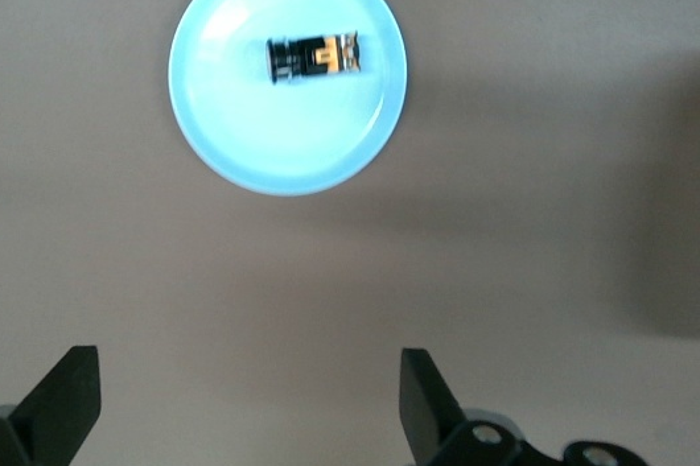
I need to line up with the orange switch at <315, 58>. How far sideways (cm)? 3.4 cm to the right, more or less.
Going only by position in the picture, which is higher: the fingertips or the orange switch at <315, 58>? In the picture, the orange switch at <315, 58> appears higher than the fingertips.
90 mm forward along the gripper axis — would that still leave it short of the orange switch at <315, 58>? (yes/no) yes
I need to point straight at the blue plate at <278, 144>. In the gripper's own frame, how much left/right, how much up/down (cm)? Move the gripper 0.7 cm to the right and 7.0 cm up.
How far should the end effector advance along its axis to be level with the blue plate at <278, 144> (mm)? 271 mm more.
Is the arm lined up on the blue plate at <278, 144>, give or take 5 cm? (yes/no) no
